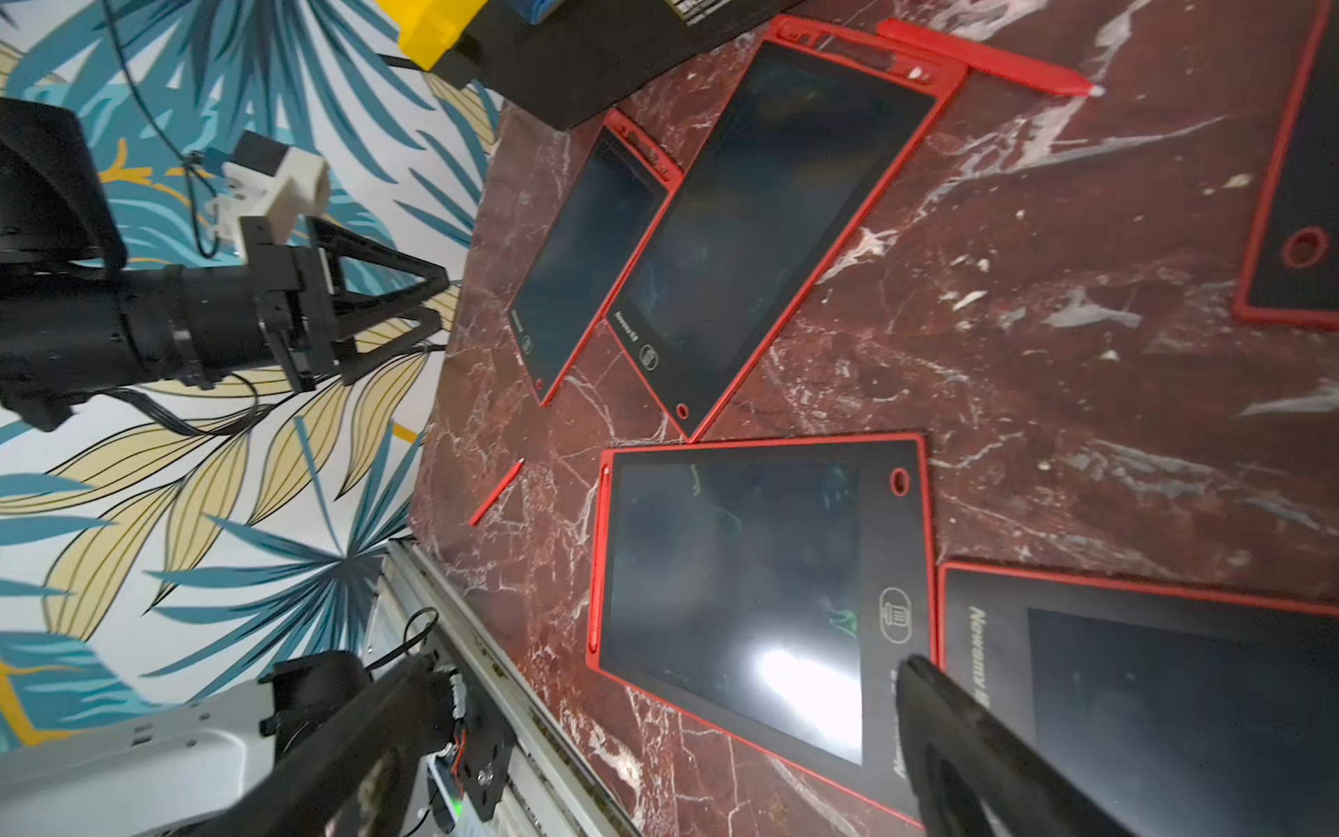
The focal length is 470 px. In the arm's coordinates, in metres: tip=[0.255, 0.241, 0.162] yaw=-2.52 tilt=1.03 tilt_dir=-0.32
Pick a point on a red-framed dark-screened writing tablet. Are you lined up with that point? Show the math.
Red-framed dark-screened writing tablet: pixel (764, 573)
Spot straight below the gripper: (909, 626)
Gap right in the image ~ -0.068 m
Gap up in the image ~ 0.020 m
Image right, in the arm's axes = (cos(yaw), sin(yaw)) = (cos(-2.52), sin(-2.52)) = (-0.813, -0.582)
Image up, in the arm's axes = (-sin(yaw), cos(yaw)) = (0.582, -0.813)
Move = gap right * image right + gap up * image up = -0.068 * (-0.813, -0.582) + 0.020 * (0.582, -0.813) = (0.067, 0.023) m
Target = tip + move = (0.255, 0.241) + (0.067, 0.023) = (0.322, 0.264) m
Distance to move = sqrt(0.067**2 + 0.023**2) = 0.071 m
Lined up (within 0.02 m)? 0.071 >= 0.02, so no
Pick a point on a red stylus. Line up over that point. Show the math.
Red stylus: pixel (513, 472)
Spot straight below the gripper: (909, 626)
Gap right in the image ~ -0.342 m
Gap up in the image ~ 0.105 m
Image right, in the arm's axes = (cos(yaw), sin(yaw)) = (cos(-2.52), sin(-2.52)) = (-0.813, -0.582)
Image up, in the arm's axes = (-sin(yaw), cos(yaw)) = (0.582, -0.813)
Move = gap right * image right + gap up * image up = -0.342 * (-0.813, -0.582) + 0.105 * (0.582, -0.813) = (0.339, 0.114) m
Target = tip + move = (0.255, 0.241) + (0.339, 0.114) = (0.594, 0.355) m
Distance to move = sqrt(0.339**2 + 0.114**2) = 0.358 m
Lined up already (within 0.02 m)? 0.358 >= 0.02, so no
